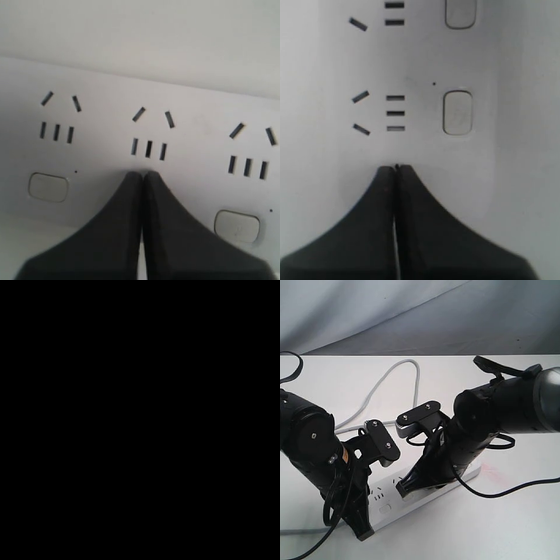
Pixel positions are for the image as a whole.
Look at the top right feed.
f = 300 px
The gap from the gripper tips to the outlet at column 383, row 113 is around 0.036m.
